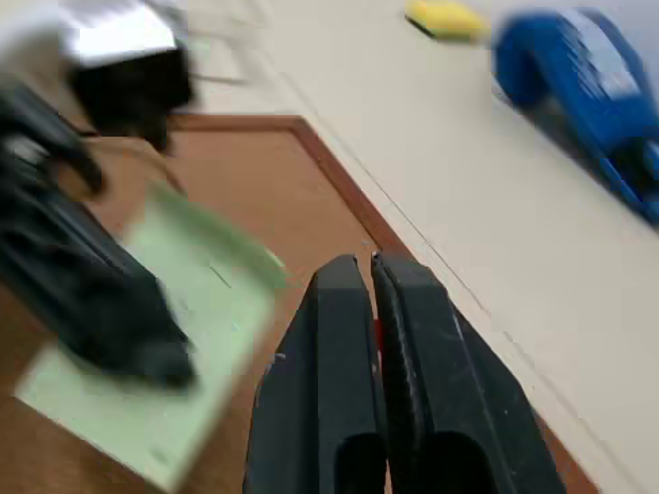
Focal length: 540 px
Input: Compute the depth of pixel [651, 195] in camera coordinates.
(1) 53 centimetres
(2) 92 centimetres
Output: 1
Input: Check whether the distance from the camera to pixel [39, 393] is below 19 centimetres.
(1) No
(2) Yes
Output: 2
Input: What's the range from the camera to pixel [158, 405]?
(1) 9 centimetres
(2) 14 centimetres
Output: 2
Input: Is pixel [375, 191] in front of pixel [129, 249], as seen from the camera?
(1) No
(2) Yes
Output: 1
